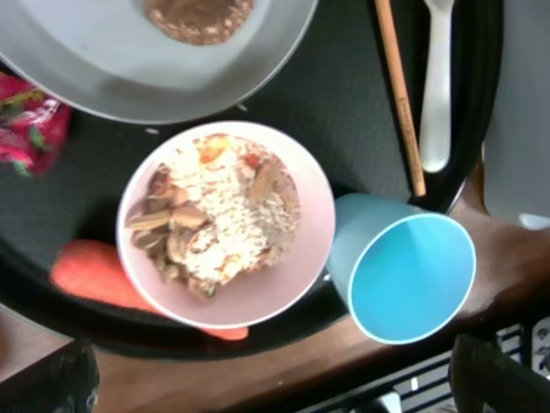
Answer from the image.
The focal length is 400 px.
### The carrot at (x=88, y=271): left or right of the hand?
Left

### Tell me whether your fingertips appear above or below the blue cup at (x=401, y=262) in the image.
Below

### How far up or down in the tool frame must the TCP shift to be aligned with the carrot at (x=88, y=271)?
Down 50 millimeters

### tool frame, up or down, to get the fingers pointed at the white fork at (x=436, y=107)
Up

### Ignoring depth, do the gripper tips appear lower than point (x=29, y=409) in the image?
No

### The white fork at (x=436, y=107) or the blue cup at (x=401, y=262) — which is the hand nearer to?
The blue cup

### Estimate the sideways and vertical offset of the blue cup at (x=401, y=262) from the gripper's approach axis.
Right 84 millimeters and down 72 millimeters

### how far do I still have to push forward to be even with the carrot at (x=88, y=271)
111 millimeters

